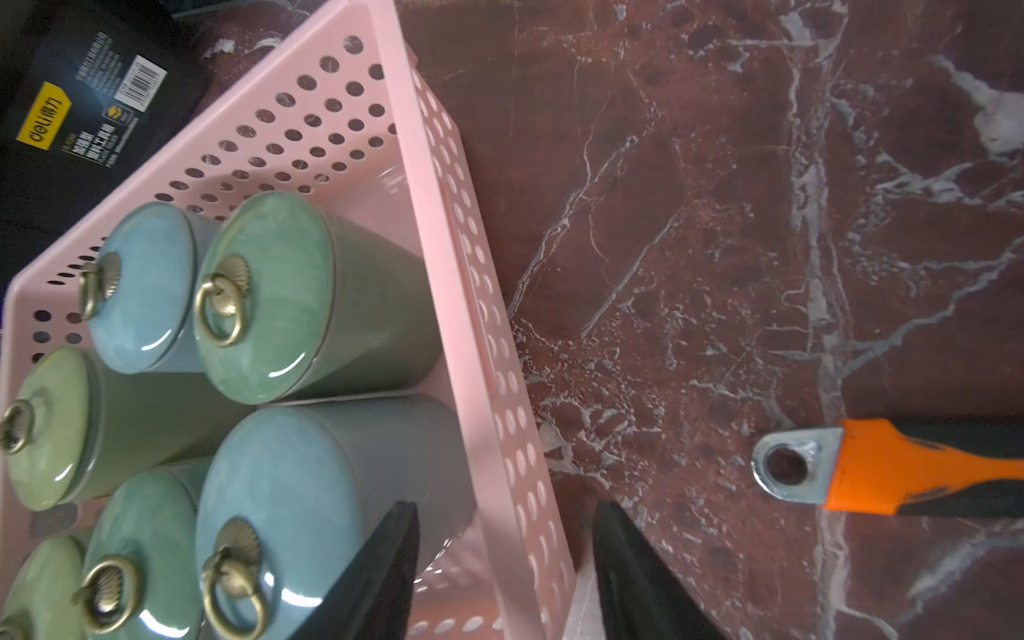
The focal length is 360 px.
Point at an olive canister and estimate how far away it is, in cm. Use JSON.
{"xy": [314, 305], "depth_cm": 12.9}
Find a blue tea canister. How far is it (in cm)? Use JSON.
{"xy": [136, 285], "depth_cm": 16.3}
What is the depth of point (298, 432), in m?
0.124
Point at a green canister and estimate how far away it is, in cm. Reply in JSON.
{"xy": [90, 425], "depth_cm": 17.9}
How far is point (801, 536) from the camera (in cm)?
13.5
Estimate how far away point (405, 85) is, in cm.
12.8
